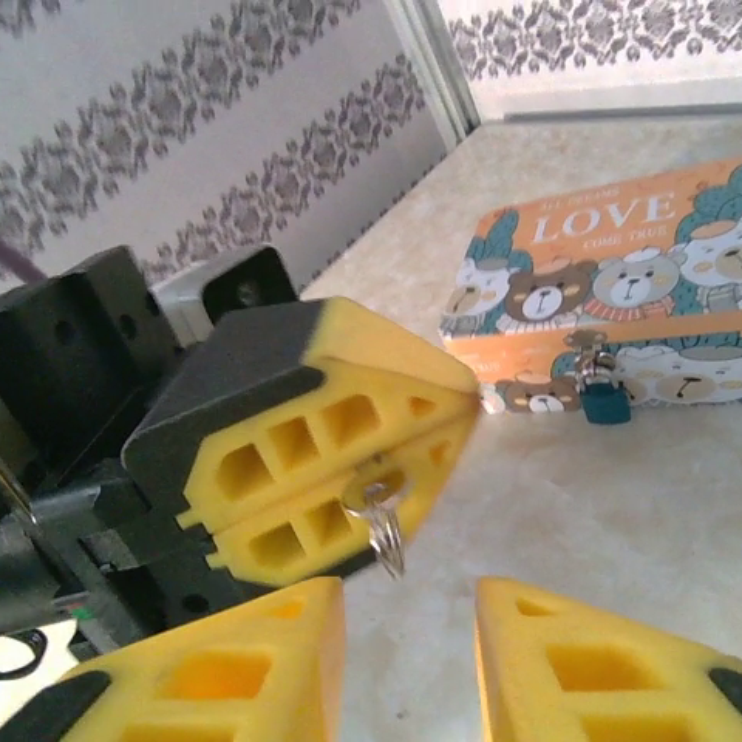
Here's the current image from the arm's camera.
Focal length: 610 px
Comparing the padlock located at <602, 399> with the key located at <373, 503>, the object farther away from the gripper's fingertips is the padlock.
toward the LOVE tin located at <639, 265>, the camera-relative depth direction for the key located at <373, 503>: farther
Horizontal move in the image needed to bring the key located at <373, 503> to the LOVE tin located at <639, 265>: right.
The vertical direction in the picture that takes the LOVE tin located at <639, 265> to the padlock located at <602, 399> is down.
